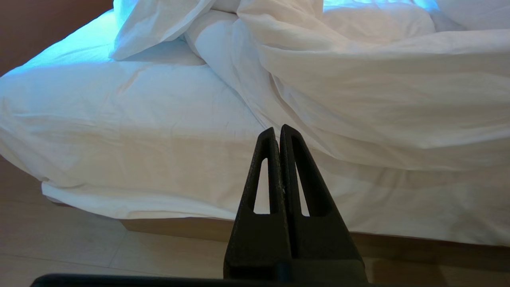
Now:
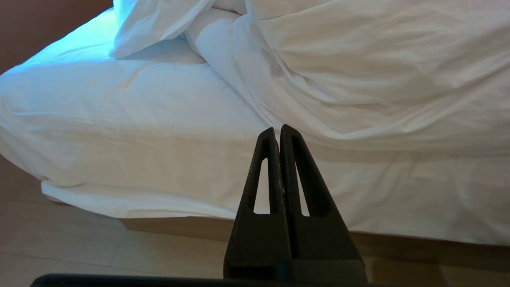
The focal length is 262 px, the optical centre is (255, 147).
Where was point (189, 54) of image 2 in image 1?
[189, 55]
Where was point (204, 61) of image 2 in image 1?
[204, 62]
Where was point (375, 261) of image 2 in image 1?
[375, 261]
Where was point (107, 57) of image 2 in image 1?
[107, 59]
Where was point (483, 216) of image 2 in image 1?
[482, 216]
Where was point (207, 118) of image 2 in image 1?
[207, 119]
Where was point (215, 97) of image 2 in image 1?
[215, 98]
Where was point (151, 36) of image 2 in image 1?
[151, 37]
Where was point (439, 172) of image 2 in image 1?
[438, 172]
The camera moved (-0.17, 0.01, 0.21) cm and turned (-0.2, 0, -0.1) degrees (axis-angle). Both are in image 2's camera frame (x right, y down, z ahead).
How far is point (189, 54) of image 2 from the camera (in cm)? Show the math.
Same point in image 1: (189, 55)
Lens distortion: small
Without the rotation = (189, 55) rotated by (0.2, 0, 0.1) degrees = (189, 54)
Disparity in x = 189 − 189 = 0 px, too small to triangulate
Depth by eye ≈ 61.6 cm
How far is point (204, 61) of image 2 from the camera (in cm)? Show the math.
Same point in image 1: (204, 62)
Lens distortion: small
Without the rotation = (204, 62) rotated by (0.2, 0, 0.1) degrees = (204, 61)
Disparity in x = 204 − 204 = 0 px, too small to triangulate
Depth by eye ≈ 58.9 cm
